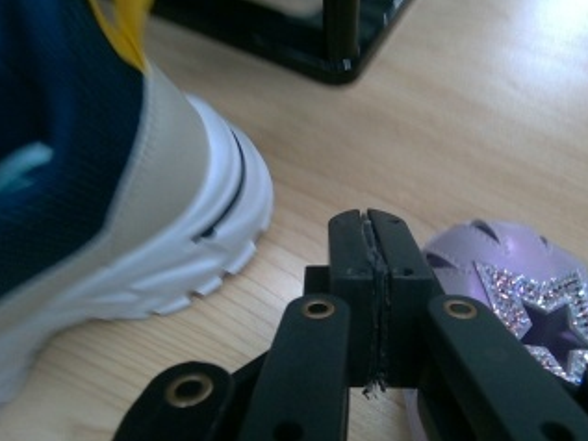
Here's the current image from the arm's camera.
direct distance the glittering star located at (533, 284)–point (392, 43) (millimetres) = 163
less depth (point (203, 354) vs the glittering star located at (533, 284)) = glittering star located at (533, 284)
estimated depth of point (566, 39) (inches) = 8.4
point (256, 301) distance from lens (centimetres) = 16.1
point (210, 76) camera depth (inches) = 8.6
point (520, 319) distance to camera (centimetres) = 9.6
